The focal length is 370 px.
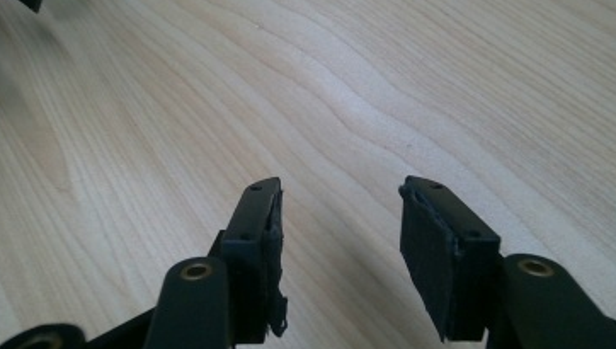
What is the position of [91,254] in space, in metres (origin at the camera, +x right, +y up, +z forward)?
(-0.086, -0.032, 0.145)

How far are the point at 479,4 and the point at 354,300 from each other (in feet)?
0.461

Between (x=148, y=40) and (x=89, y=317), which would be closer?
(x=89, y=317)

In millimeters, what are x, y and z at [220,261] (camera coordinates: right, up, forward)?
(-17, -17, 70)

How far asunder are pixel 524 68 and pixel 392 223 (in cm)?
8.7

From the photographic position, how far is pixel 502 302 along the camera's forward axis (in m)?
0.062

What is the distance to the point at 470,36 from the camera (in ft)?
0.527

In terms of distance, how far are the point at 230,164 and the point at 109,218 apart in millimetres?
54

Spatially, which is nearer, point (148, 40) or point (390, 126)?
point (390, 126)

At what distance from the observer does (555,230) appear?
0.127m

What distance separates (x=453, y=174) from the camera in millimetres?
139

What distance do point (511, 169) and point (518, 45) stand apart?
58 mm

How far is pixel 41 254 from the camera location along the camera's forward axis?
14.8 centimetres

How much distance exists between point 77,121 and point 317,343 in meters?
0.144

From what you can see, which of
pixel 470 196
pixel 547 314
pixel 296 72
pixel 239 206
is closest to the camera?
pixel 547 314

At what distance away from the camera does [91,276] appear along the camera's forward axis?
0.142 metres

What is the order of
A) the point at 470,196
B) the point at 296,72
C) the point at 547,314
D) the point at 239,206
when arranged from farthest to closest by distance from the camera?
the point at 296,72 → the point at 470,196 → the point at 239,206 → the point at 547,314

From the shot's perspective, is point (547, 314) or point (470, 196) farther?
point (470, 196)

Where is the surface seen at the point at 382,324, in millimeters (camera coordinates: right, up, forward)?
(25, -50, 123)

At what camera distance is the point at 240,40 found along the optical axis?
0.576 feet

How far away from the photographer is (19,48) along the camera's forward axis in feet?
0.630

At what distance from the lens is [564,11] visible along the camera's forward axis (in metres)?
0.160
